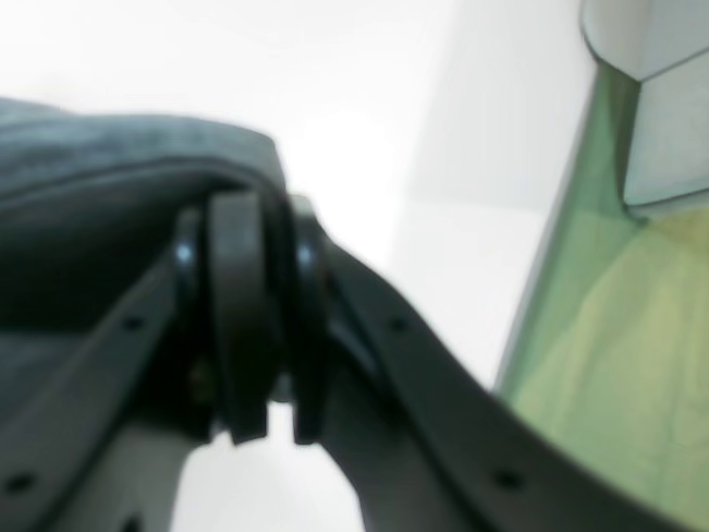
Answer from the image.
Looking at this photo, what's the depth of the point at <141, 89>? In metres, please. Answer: ~0.272 m
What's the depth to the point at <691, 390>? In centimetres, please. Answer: ~43.0 cm
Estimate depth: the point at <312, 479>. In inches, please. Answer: ~11.3 in
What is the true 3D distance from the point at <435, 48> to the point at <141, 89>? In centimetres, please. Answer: ~18.4 cm
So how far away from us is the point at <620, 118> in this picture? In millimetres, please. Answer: ~450 mm
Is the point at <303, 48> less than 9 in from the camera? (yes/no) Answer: No
